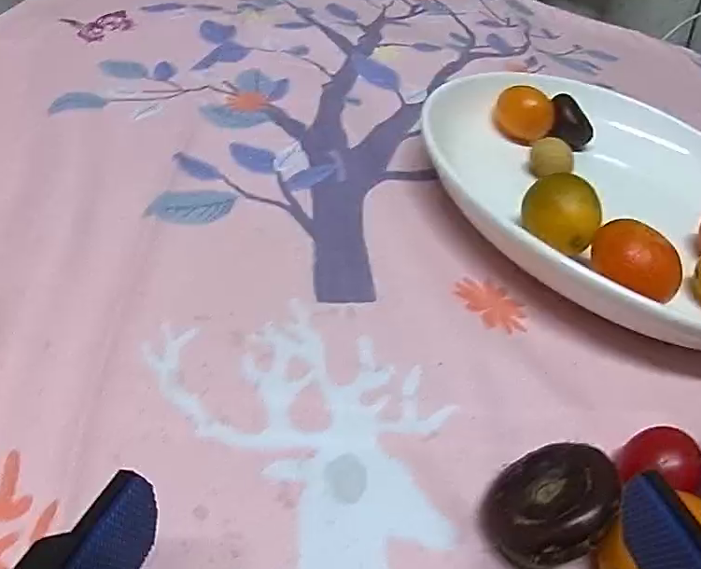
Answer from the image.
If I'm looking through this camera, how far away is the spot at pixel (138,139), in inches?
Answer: 11.7
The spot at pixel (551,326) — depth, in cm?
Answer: 22.9
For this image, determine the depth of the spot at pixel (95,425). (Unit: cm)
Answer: 17.0
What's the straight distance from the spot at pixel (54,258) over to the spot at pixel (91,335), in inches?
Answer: 1.9
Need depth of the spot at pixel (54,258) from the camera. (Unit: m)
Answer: 0.221
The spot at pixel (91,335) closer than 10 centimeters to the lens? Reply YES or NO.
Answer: NO
